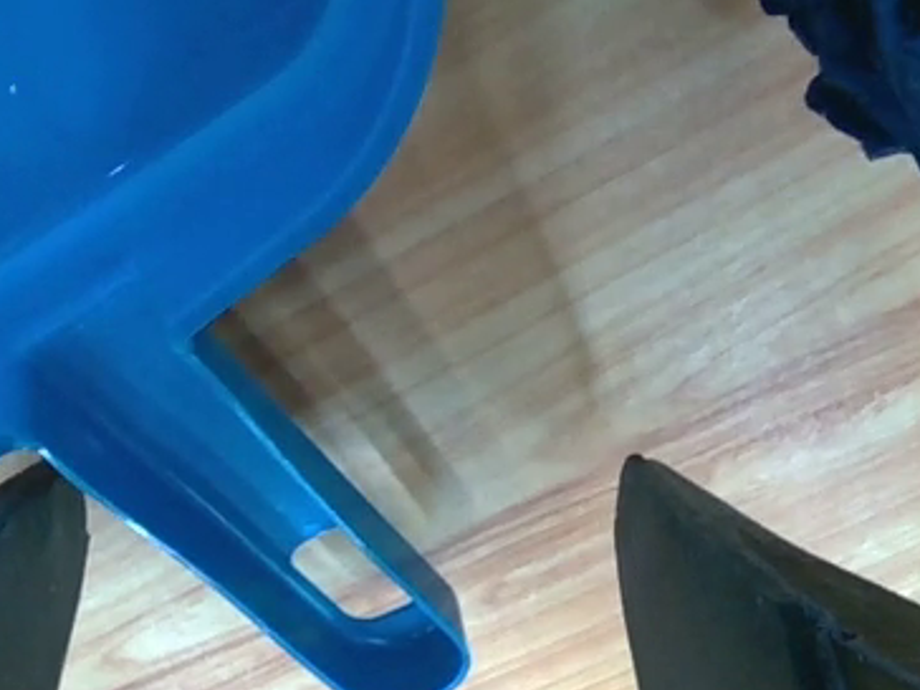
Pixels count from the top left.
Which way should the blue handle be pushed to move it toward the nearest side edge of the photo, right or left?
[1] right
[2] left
[2]

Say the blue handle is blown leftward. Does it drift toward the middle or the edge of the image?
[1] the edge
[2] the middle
[1]

